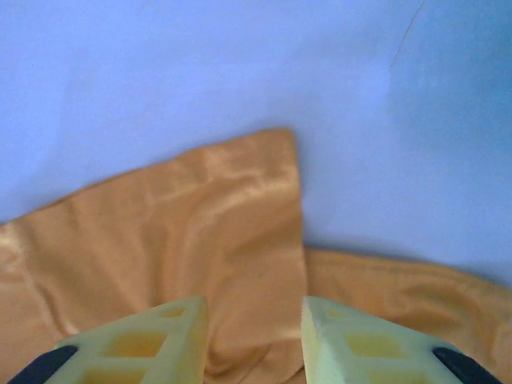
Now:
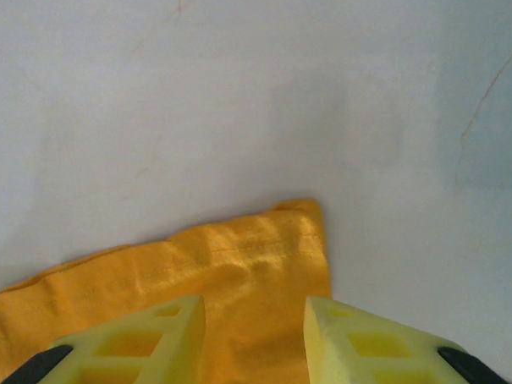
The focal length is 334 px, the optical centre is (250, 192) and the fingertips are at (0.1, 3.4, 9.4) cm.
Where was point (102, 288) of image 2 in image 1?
[118, 204]
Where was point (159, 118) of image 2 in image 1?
[164, 60]
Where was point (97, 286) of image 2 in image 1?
[114, 202]
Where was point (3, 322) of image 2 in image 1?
[34, 236]
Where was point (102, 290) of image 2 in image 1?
[118, 206]
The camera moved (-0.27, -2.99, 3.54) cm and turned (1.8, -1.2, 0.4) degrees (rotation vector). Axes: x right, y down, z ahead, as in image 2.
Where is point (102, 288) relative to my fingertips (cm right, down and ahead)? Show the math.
In image 1: (118, 204)
Lens distortion: small
With the camera's turn undone = (118, 204) rotated by (-1.8, 1.2, -0.4) degrees = (126, 215)
Disparity in y = 215 - 288 = -73 px
Pixels from centre = 215 - 192 = 23 px
Depth = (focal length * move down - pixels from centre * move ahead) / disparity = (334 * (-2.99) - 23 * 3.54) / (-73) = (-998.66 - 81.42) / (-73) = -1080.08 / (-73) = 14.8 cm
Right of the camera = (x - centre x) * depth / focal length = (102 - 250) * 14.8 / 334 = -6.6 cm
Down from the camera = (y - centre y) * depth / focal length = (288 - 192) * 14.8 / 334 = 4.3 cm
Offset = (right, down, depth) - fingertips = (-6.6, 4.3, 14.8) - (0.1, 3.4, 9.4) = (-6.7, 0.9, 5.4) cm
Between the fingers? no
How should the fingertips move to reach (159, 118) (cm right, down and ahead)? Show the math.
In image 1: (164, 60)
Lens distortion: small
With the camera's turn undone = (164, 60) rotated by (-1.8, 1.2, -0.4) degrees = (172, 73)
Disparity in y = 73 - 118 = -45 px
Pixels from centre = 73 - 192 = -119 px
Depth = (focal length * move down - pixels from centre * move ahead) / disparity = (334 * (-2.99) - (-119) * 3.54) / (-45) = (-998.66 - (-421.26)) / (-45) = -577.4 / (-45) = 12.8 cm
Right of the camera = (x - centre x) * depth / focal length = (159 - 250) * 12.8 / 334 = -3.5 cm
Down from the camera = (y - centre y) * depth / focal length = (118 - 192) * 12.8 / 334 = -2.8 cm
Offset = (right, down, depth) - fingertips = (-3.5, -2.8, 12.8) - (0.1, 3.4, 9.4) = (-3.6, -6.2, 3.4) cm
Between the fingers? no
